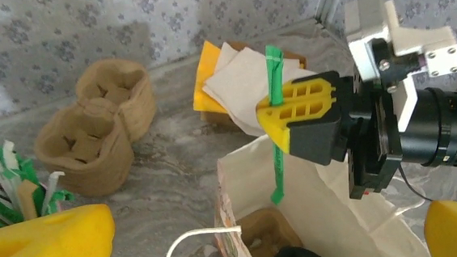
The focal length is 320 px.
(1) Suppose the straw near (276, 81) and the brown cup carrier near (256, 229) were aligned directly in front of the lens, one behind the other. Which would hide the other, the brown cup carrier near (256, 229) or the straw near (276, 81)?
Solution: the straw
(2) Suppose one were moved onto the camera's line of sight to the other, both keeping their distances. Which of the straw near (276, 81) or the brown cup carrier near (256, 229) would be blocked?
Solution: the brown cup carrier
